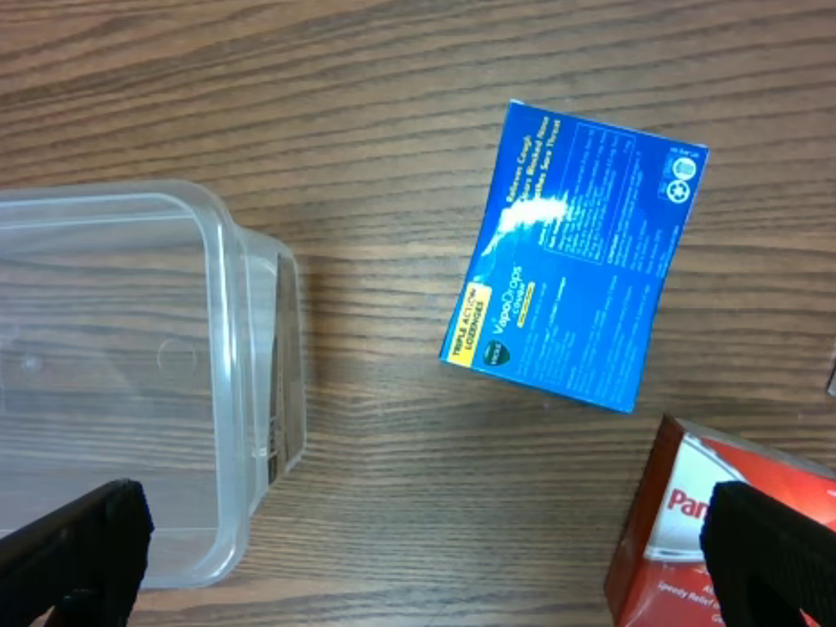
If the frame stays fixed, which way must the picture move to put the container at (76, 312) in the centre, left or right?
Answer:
right
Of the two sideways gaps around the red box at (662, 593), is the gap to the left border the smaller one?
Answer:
no
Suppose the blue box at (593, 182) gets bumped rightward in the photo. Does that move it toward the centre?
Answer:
no
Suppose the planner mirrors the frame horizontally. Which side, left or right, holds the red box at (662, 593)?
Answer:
left
